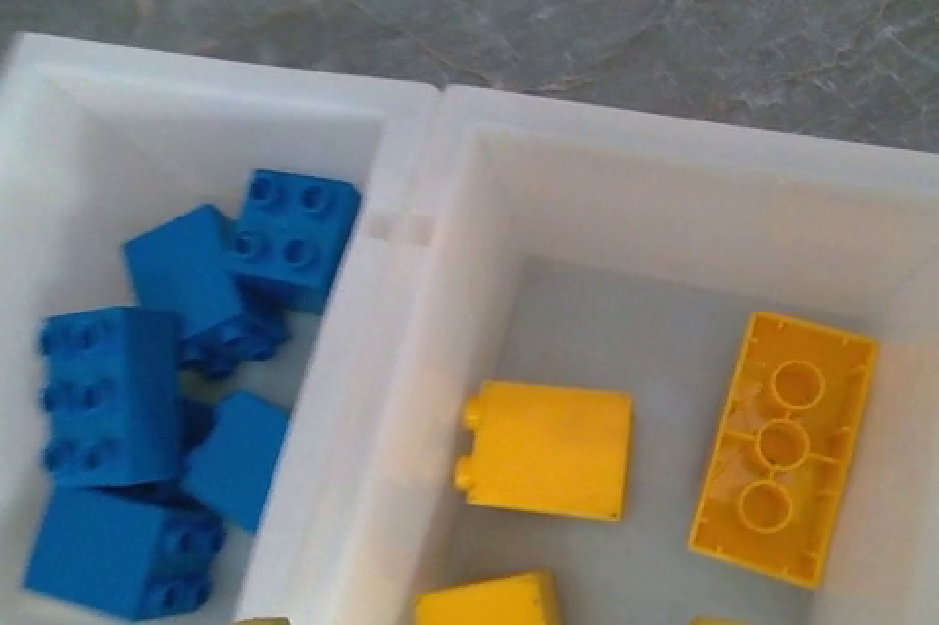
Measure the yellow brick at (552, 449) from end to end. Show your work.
Actual size: about 3.9 cm
Edges: (474, 441), (628, 457)
Size in the image = sqrt((628 - 474)^2 + (457 - 441)^2) = 155 px
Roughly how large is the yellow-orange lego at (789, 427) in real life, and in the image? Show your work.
Actual size: about 6.4 cm
Edges: (752, 570), (817, 325)
Size in the image = sqrt((817 - 752)^2 + (570 - 325)^2) = 253 px
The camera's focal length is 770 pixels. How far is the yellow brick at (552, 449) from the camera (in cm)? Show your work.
Depth = focal length * actual size / size in the image = 770 * 3.9 / 155 = 19.4 cm
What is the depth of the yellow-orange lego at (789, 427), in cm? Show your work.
Depth = focal length * actual size / size in the image = 770 * 6.4 / 253 = 19.5 cm
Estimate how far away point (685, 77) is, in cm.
24.6
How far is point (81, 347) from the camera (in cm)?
20.5
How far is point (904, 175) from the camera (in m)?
0.146
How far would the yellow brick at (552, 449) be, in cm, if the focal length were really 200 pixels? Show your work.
Depth = focal length * actual size / size in the image = 200 * 3.9 / 155 = 5.0 cm
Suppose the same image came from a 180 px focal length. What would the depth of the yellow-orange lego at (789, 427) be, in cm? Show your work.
Depth = focal length * actual size / size in the image = 180 * 6.4 / 253 = 4.6 cm
